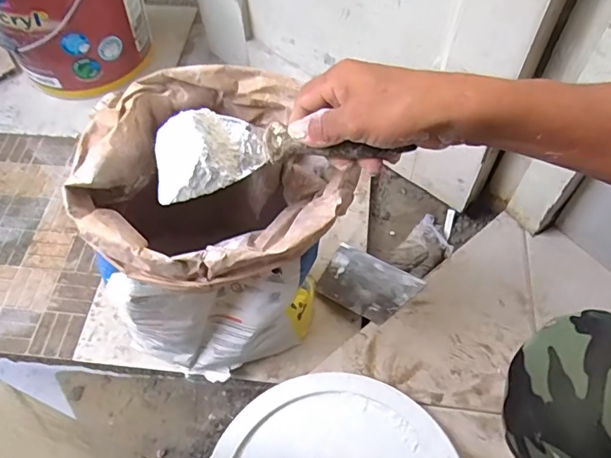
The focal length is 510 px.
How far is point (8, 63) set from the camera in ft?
3.606

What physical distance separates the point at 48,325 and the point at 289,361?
369mm

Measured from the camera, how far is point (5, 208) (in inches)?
35.16

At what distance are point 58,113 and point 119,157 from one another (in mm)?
702

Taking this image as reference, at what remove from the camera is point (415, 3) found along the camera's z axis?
24.94 inches

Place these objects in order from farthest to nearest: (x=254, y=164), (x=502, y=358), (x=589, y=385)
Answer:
1. (x=502, y=358)
2. (x=254, y=164)
3. (x=589, y=385)

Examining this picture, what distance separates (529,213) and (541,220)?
2.1 centimetres

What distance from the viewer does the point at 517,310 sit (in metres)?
0.726

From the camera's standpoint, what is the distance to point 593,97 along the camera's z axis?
334 mm

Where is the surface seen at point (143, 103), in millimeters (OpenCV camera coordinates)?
(-137, -107, 433)

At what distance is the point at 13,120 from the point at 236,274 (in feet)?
2.750

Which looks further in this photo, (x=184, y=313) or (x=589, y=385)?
(x=184, y=313)

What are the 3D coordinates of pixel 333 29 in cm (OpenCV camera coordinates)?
(4.3, -30.7, 78.1)

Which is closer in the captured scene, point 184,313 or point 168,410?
point 184,313

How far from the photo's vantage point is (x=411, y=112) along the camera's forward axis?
0.335 m

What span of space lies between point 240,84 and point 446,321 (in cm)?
44.9

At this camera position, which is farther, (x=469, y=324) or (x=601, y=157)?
(x=469, y=324)

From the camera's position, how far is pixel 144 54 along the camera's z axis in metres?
1.036

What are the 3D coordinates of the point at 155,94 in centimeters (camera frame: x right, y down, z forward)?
(-12.7, -11.4, 43.2)

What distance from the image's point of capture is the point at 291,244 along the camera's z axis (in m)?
0.408

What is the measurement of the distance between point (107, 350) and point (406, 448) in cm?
43.6

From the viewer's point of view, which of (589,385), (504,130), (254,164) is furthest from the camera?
(254,164)

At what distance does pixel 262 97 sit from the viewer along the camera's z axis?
0.446m
